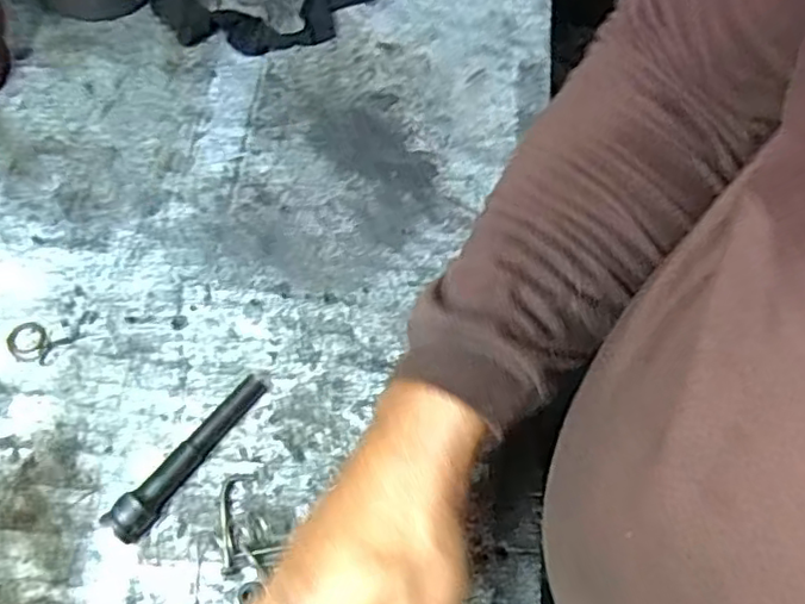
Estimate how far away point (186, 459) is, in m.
0.44
